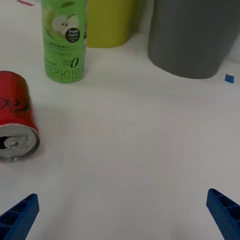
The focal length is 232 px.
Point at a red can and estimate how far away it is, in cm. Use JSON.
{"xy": [9, 116], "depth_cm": 21.8}
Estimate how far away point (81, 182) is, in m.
0.240
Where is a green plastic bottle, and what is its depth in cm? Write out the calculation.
Location: (65, 18)
Endpoints: (41, 13), (86, 13)
Size in pixels = 86 − 41 = 45 px
Real size ≈ 5.9 cm
Distance = focal length × real size ÷ size in pixels = 232 × 5.9 ÷ 45 = 30.4 cm
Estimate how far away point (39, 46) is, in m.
0.451
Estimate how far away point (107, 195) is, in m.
0.234
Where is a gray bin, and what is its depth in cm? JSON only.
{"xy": [203, 7], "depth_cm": 36.2}
